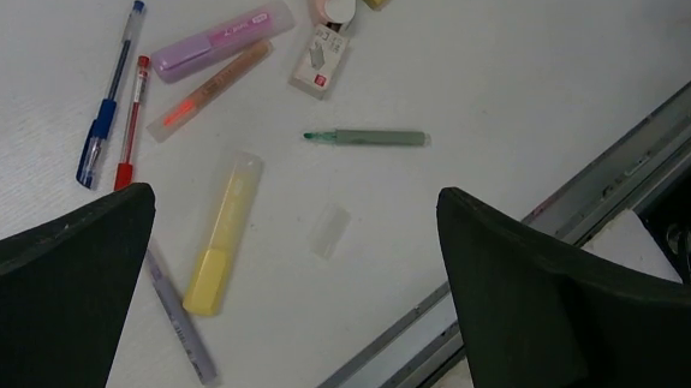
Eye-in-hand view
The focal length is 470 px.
Wedging a spacer between the yellow marker at column 212, row 270 and the grey-green pen at column 340, row 136, should it be placed just left or right of the grey-green pen at column 340, row 136 in the image? Answer in JSON.

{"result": "left"}

Should someone push the purple marker at column 174, row 61 rightward, as the camera sees it, to bring it within the gripper's reach? Answer in JSON.

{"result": "yes"}

A person faces the camera. To push the white eraser at column 319, row 64 toward the red pen at column 124, row 166, which way should they slide it, their left or right? Answer in JSON.

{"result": "right"}

Someone faces the lens and wants the grey-green pen at column 340, row 136. Starting from the yellow marker at column 212, row 270, which way should they reach, their right or left? Answer in JSON.

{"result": "left"}

